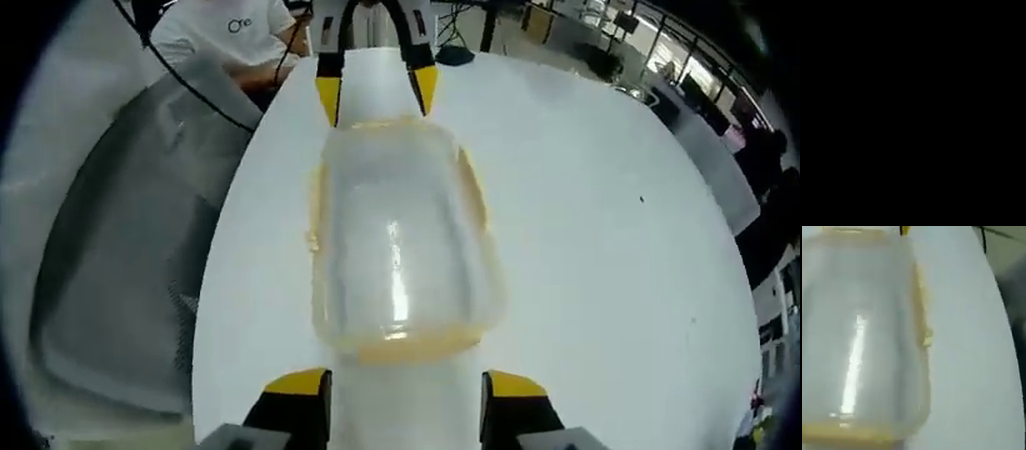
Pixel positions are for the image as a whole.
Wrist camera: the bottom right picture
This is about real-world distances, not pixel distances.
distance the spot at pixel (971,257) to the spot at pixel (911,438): 27.7 cm
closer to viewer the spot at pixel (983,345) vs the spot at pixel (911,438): the spot at pixel (911,438)
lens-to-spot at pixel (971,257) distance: 34.1 cm
